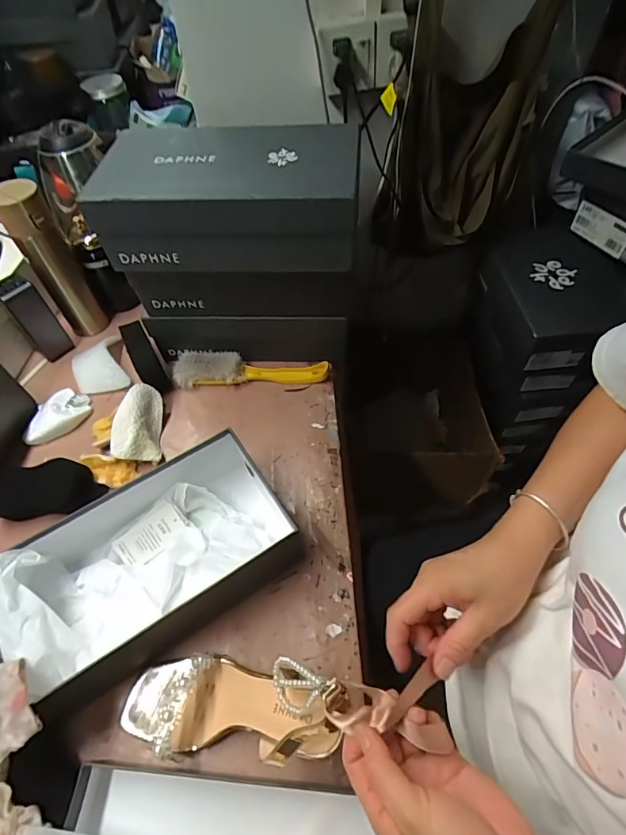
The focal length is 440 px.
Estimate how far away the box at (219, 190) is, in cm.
53.1
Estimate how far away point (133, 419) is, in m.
0.590
